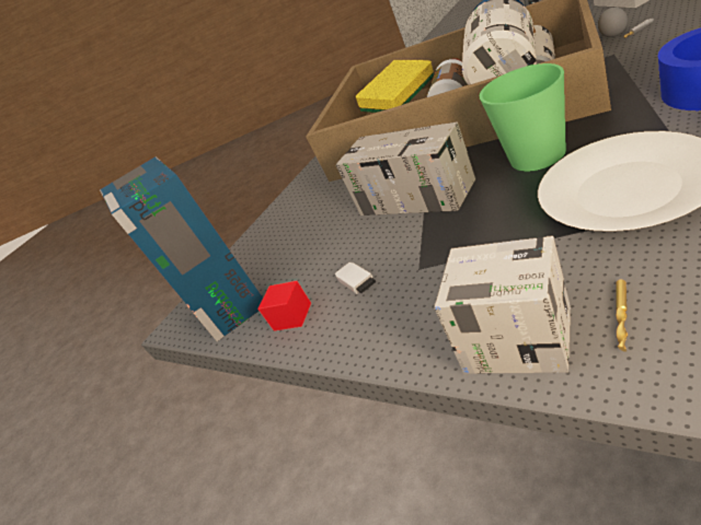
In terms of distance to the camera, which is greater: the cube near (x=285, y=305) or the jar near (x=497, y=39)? jar
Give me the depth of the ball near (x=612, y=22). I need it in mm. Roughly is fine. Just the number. 722
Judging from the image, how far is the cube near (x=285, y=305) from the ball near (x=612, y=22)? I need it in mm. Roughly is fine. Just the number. 620
